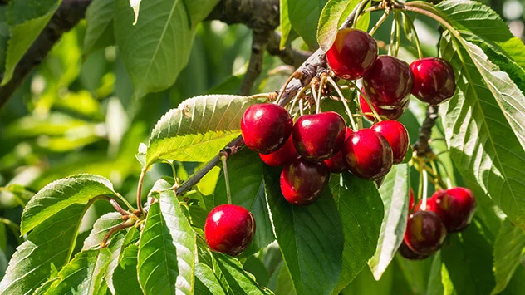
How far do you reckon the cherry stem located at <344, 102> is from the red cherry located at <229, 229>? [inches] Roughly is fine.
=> 3 in
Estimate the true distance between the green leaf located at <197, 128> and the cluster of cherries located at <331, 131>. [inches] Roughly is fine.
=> 3 in
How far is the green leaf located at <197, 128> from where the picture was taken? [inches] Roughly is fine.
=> 20 in
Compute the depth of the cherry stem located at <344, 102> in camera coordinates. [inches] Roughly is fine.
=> 20 in
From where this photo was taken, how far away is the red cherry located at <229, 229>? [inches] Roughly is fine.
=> 19 in
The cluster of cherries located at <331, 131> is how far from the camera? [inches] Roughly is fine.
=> 19 in
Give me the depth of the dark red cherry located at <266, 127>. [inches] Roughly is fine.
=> 19 in
